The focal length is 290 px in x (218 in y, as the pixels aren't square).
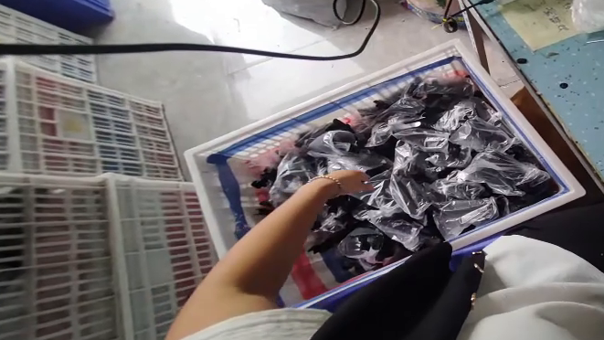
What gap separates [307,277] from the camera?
1.022 m

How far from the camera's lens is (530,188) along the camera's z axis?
0.557 metres

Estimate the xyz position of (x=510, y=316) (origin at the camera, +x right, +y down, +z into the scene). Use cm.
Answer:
(15.6, 17.4, 21.7)

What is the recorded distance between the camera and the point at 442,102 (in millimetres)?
781

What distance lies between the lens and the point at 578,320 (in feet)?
0.735

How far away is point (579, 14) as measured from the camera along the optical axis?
0.913ft

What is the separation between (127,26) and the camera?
2.127 m

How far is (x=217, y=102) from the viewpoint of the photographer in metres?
1.875

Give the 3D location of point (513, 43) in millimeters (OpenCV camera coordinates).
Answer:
(286, -266, 360)

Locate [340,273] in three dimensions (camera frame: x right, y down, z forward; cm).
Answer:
(11.8, 47.1, 114.8)

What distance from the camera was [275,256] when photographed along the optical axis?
16.93 inches

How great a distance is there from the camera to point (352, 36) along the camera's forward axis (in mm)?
1414

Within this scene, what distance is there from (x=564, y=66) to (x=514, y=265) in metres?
0.413

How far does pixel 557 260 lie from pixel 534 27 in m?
0.492
